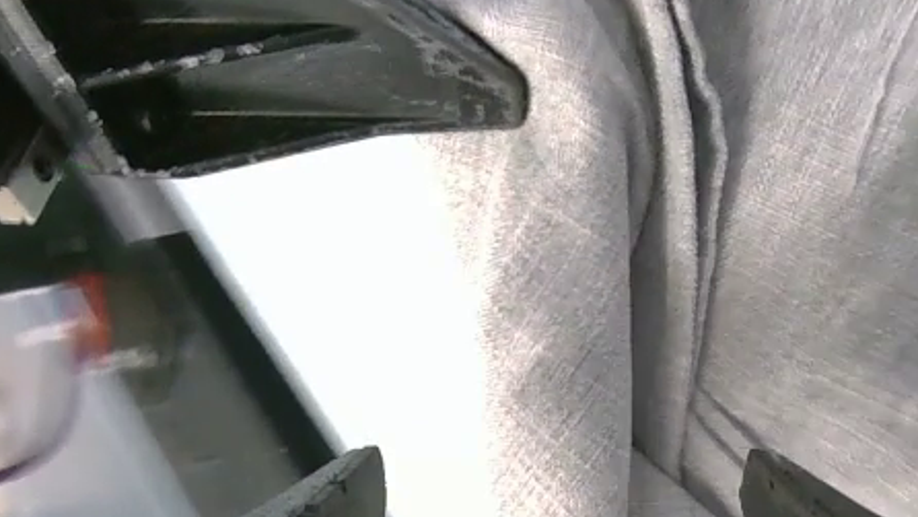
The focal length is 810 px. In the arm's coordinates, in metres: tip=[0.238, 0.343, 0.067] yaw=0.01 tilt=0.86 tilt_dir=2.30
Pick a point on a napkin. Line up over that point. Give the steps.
Napkin: pixel (890, 182)
Going straight down, the gripper lands at: (687, 387)
Offset right in the picture ≈ 0.041 m
Offset up in the picture ≈ 0.049 m
Picture right, in the arm's axes = (cos(yaw), sin(yaw)) = (cos(0.01), sin(0.01)) = (1.000, 0.010)
Picture up, in the arm's axes = (-sin(yaw), cos(yaw)) = (-0.010, 1.000)
Move = offset right × picture right + offset up × picture up = 0.041 × (1.000, 0.010) + 0.049 × (-0.010, 1.000) = (0.041, 0.049) m
New position = tip + move = (0.238, 0.343) + (0.041, 0.049) = (0.279, 0.392) m
Distance to move = √(0.041² + 0.049²) = 0.064 m
Lined up before moving (within 0.02 m)? 0.064 ≥ 0.02, so no
